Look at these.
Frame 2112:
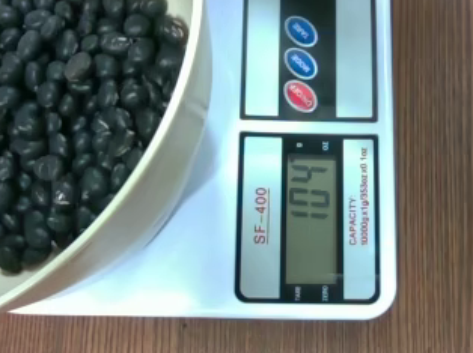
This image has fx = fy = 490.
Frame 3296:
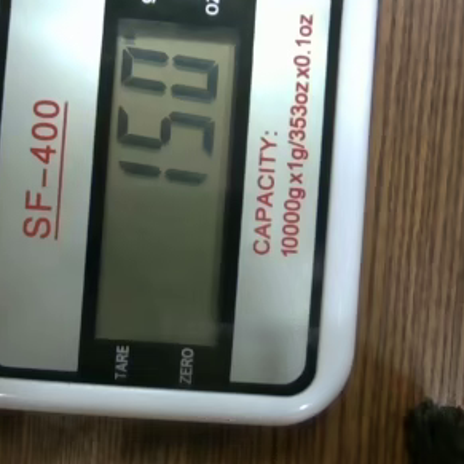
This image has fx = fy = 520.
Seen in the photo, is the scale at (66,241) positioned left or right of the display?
left
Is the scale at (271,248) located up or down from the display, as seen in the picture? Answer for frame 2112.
down
